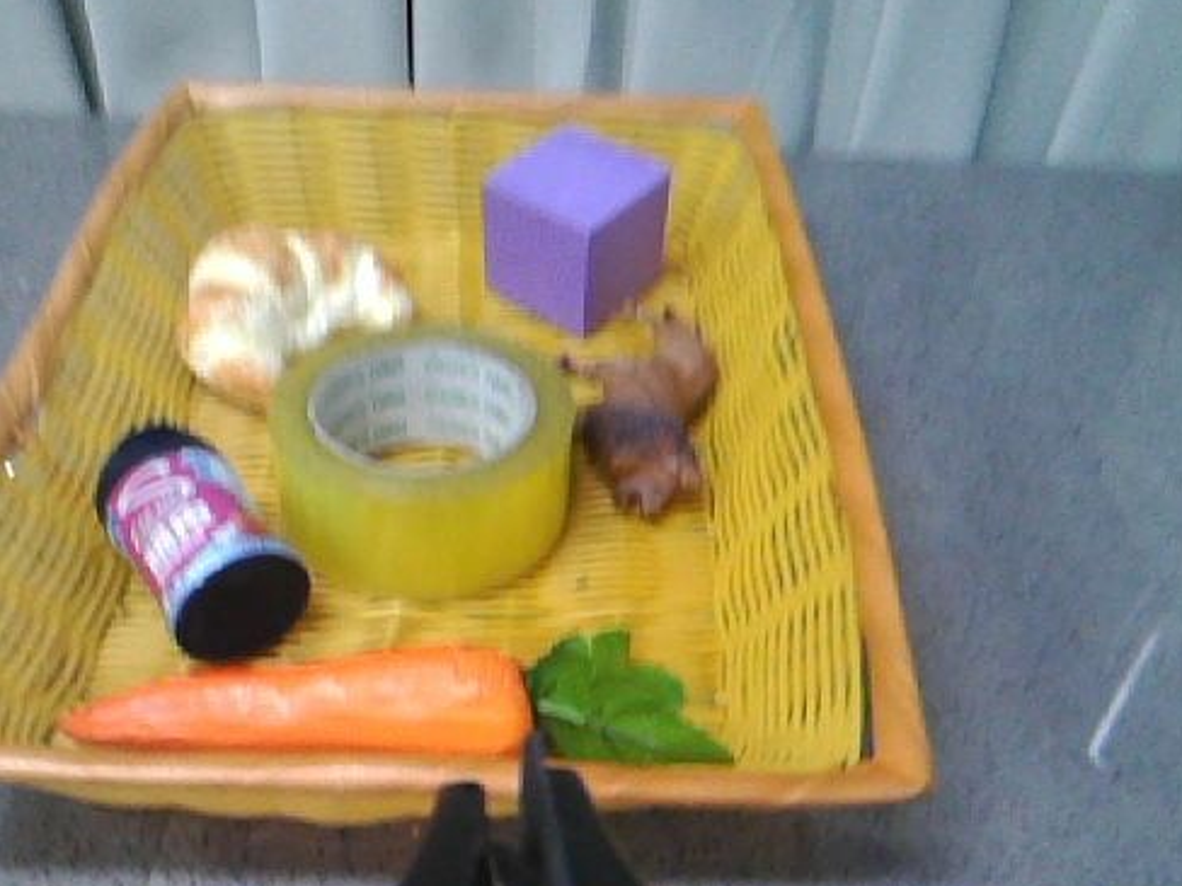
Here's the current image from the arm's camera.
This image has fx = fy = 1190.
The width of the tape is 10.0cm.
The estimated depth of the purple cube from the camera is 50.1cm.
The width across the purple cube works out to 9.0cm.
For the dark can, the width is 4.3cm.
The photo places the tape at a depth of 46.7cm.
